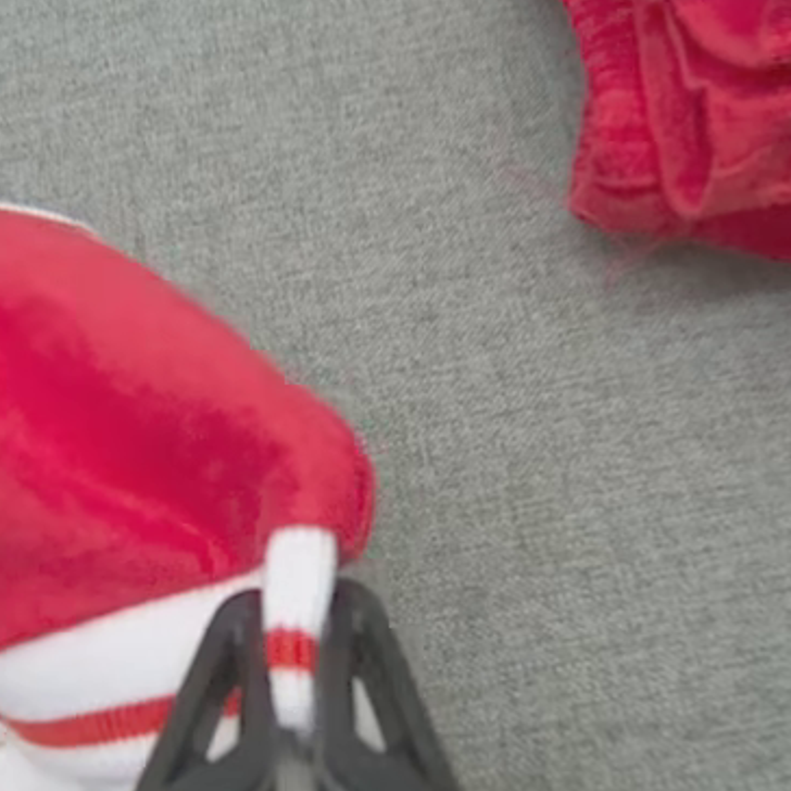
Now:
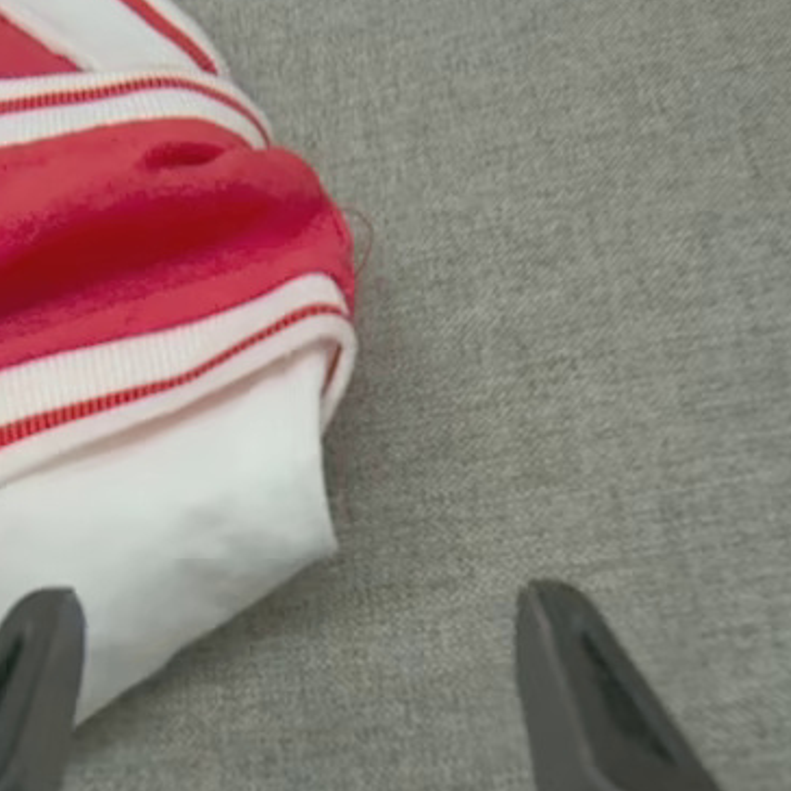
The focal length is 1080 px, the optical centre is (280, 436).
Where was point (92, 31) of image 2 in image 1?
out of view
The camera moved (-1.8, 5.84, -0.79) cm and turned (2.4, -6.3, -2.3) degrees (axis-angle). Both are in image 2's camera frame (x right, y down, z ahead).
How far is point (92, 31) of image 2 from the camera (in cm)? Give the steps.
Same point in image 1: out of view, so can't triangulate
Depth by eye ≈ 17.3 cm
